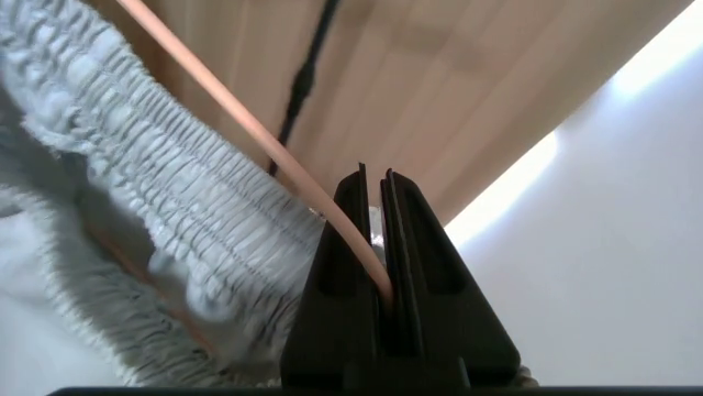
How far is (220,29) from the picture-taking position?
76.8 cm

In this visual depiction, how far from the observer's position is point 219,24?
76.5 centimetres

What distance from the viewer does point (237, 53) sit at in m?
0.823

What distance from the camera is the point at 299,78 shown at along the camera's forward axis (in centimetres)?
89.2

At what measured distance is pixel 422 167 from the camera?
107.2 centimetres

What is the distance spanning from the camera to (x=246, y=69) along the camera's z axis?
864mm
